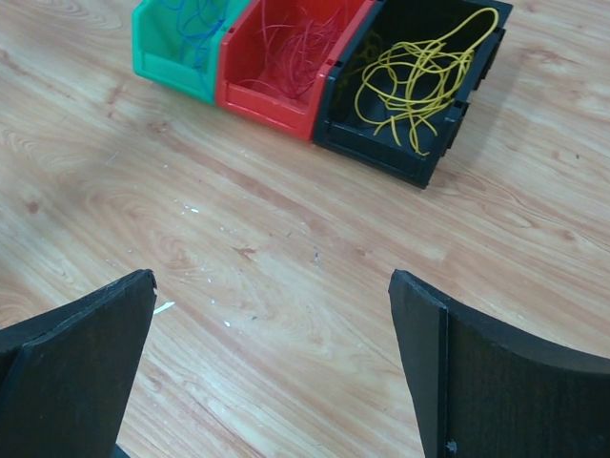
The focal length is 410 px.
Looking through the camera, the spot at pixel (309, 319) is about 370 mm away.
Seen from the camera, the spot at pixel (100, 110) lies at a depth of 497 mm.
In terms of distance to the camera, between the spot at pixel (44, 178) and the spot at pixel (443, 438) the larger belongs to the spot at pixel (44, 178).
The spot at pixel (534, 163) has a depth from the camera of 402 mm.
From the lens, the spot at pixel (460, 45) is about 409 mm away.
In camera coordinates, the spot at pixel (67, 184) has a depth of 460 mm.
The direct distance between the spot at pixel (309, 319) and the spot at pixel (67, 184) works out to 321 mm.
